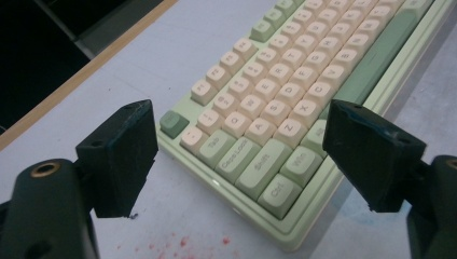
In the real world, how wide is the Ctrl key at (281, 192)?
1.6 centimetres
